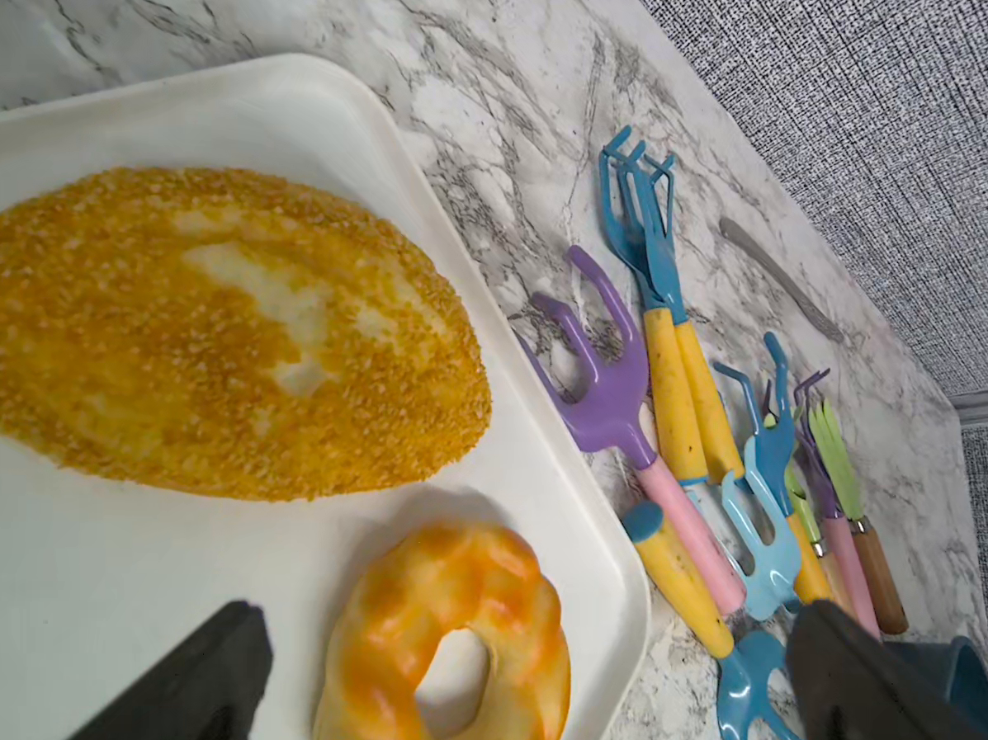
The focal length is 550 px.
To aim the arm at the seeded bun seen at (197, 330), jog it 83 mm left and 19 mm up.
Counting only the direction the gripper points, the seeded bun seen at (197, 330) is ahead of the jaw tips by 64 mm.
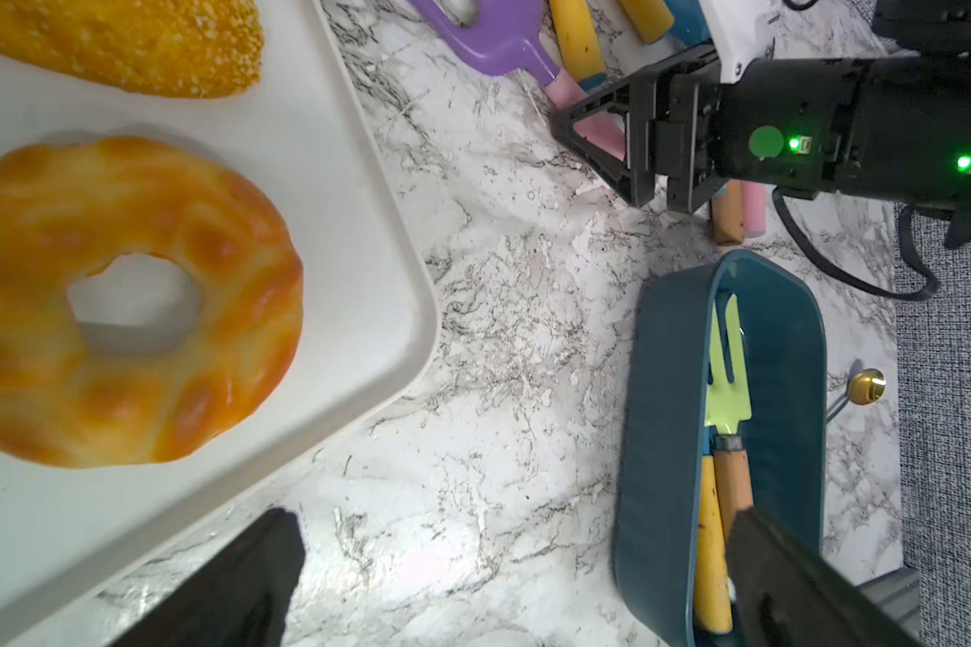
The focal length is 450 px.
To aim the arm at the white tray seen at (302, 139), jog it 91 mm left and 46 mm up.
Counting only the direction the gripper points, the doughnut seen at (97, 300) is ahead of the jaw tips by 75 mm.
